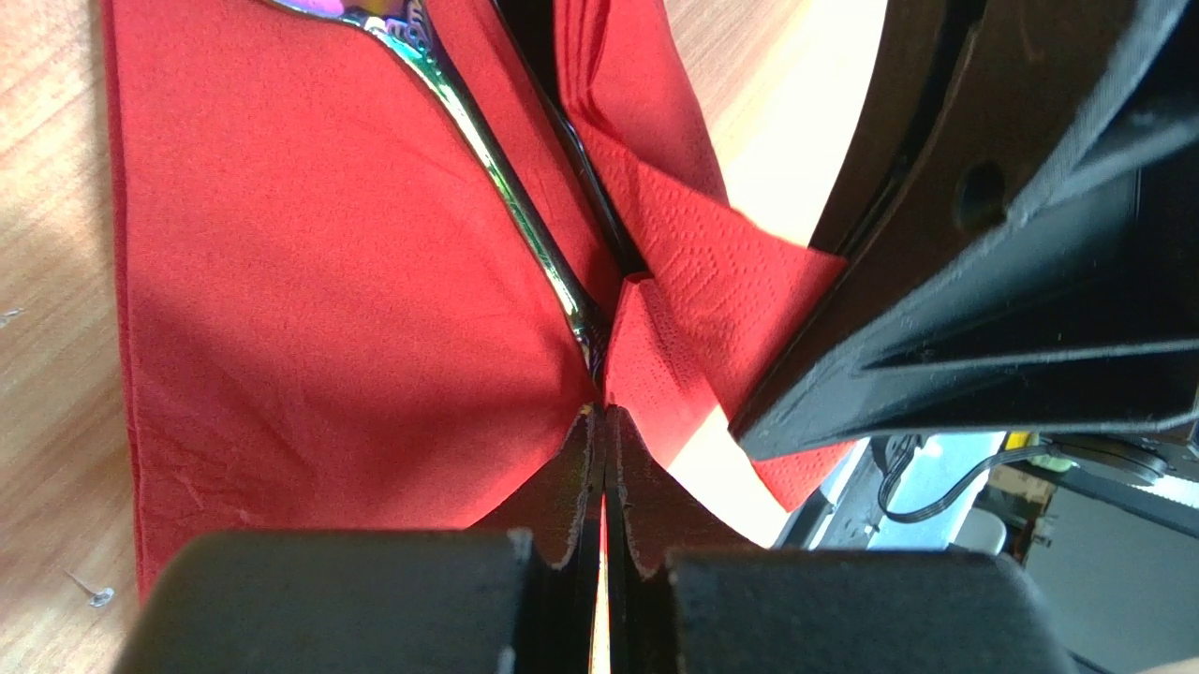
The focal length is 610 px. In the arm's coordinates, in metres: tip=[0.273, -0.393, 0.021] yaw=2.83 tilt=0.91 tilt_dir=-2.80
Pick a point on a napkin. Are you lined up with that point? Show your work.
Napkin: pixel (323, 280)
Spot straight below the gripper: (587, 411)
Offset right in the image: about -0.059 m
Offset up in the image: about 0.046 m
Image right, in the arm's axes = (cos(yaw), sin(yaw)) = (cos(2.83), sin(2.83)) = (-0.952, 0.307)
Image up, in the arm's axes = (-sin(yaw), cos(yaw)) = (-0.307, -0.952)
Move = offset right * image right + offset up * image up = -0.059 * (-0.952, 0.307) + 0.046 * (-0.307, -0.952) = (0.042, -0.062) m
New position = tip + move = (0.273, -0.393) + (0.042, -0.062) = (0.315, -0.455) m
Length of the move = sqrt(0.042^2 + (-0.062)^2) = 0.075 m
Lined up (within 0.02 m)? 0.075 >= 0.02, so no
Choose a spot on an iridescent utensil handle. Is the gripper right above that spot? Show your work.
Iridescent utensil handle: pixel (495, 156)
Spot straight below the gripper: (587, 411)
Offset right in the image: about -0.026 m
Offset up in the image: about 0.063 m
Image right, in the arm's axes = (cos(yaw), sin(yaw)) = (cos(2.83), sin(2.83)) = (-0.952, 0.307)
Image up, in the arm's axes = (-sin(yaw), cos(yaw)) = (-0.307, -0.952)
Move = offset right * image right + offset up * image up = -0.026 * (-0.952, 0.307) + 0.063 * (-0.307, -0.952) = (0.005, -0.068) m
New position = tip + move = (0.273, -0.393) + (0.005, -0.068) = (0.278, -0.461) m
Length of the move = sqrt(0.005^2 + (-0.068)^2) = 0.068 m
Lined up (within 0.02 m)? 0.068 >= 0.02, so no
